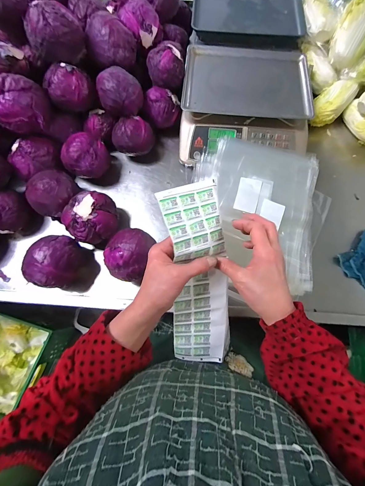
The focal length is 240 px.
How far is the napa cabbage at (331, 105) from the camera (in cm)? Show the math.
Endpoints: (310, 124), (354, 80)
Actual span ≈ 18.8 cm
Span in the image = sqrt((354 - 310)^2 + (124 - 80)^2) = 62 px
Distance = focal length * actual span / span in the image = 240 * 18.8 / 62 = 72.8 cm
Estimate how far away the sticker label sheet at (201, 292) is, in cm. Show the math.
Endpoints: (185, 184), (207, 361)
Actual span ≈ 25.6 cm
Span in the image = sqrt((207 - 185)^2 + (361 - 184)^2) = 178 px
Distance = focal length * actual span / span in the image = 240 * 25.6 / 178 = 34.5 cm
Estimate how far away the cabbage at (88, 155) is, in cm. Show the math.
Endpoints: (60, 156), (110, 156)
Actual span ≈ 13.0 cm
Span in the image = 110 - 60 = 50 px
Distance = focal length * actual span / span in the image = 240 * 13.0 / 50 = 62.4 cm
